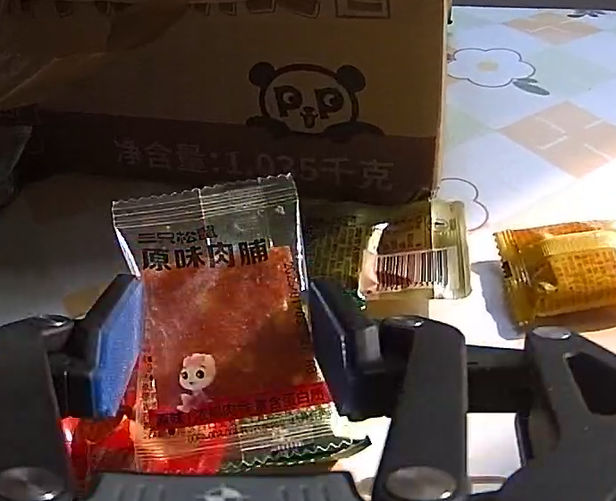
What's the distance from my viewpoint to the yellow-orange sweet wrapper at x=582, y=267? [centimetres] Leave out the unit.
22.8
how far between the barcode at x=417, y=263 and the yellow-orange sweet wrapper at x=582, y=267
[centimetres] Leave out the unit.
6.2
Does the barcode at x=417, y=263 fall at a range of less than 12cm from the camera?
no
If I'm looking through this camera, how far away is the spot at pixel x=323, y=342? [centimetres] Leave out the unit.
11.9
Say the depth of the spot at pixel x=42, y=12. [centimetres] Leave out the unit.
25.4
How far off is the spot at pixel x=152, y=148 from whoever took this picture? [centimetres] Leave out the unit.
29.7
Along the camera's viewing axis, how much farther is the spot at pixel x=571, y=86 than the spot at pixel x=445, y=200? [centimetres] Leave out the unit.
8.1
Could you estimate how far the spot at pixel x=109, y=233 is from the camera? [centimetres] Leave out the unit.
28.5
